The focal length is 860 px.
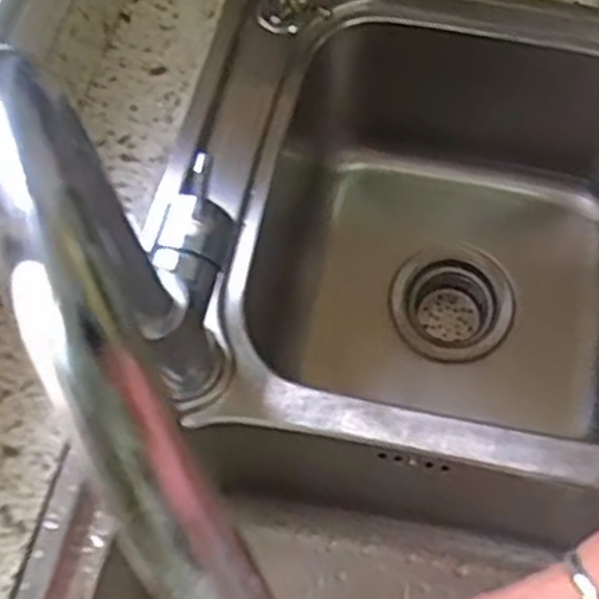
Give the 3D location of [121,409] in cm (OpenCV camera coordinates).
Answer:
(-3.8, 2.3, 19.6)

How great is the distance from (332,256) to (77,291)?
0.672 meters

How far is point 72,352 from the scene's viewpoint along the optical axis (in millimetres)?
192

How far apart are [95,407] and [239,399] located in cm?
36.3

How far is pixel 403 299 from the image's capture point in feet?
2.550

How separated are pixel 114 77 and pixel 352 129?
227 millimetres

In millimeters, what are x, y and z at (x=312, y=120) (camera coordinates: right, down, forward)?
(11, -159, 753)

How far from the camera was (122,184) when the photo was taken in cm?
59.2

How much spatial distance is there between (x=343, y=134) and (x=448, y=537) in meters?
0.348

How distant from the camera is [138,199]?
23.22 inches

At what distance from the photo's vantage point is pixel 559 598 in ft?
1.399

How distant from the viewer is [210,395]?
54.3 centimetres

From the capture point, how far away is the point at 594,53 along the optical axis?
63.0 centimetres

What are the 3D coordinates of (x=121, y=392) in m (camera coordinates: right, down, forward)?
(-0.038, 0.019, 0.196)

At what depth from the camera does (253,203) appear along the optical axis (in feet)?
1.967

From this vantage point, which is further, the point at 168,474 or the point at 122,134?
the point at 122,134

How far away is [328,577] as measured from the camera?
2.274ft

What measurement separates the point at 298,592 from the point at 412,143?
1.258 ft

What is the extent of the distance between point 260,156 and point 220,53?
0.090 metres
